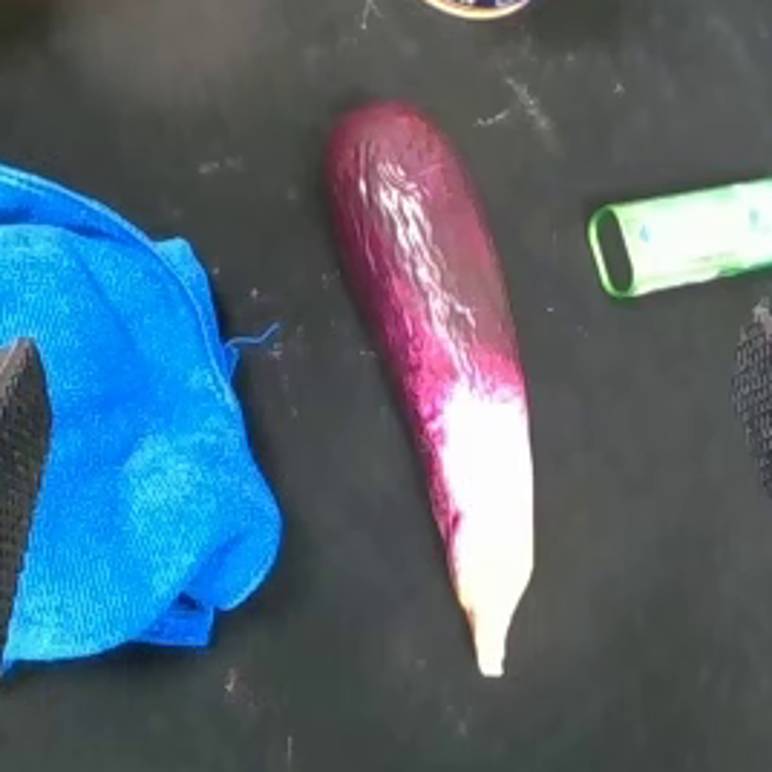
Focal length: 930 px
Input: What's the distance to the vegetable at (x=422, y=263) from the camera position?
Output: ~0.27 m
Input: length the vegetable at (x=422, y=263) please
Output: ~0.15 m
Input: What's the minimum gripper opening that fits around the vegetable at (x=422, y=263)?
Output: ~0.03 m
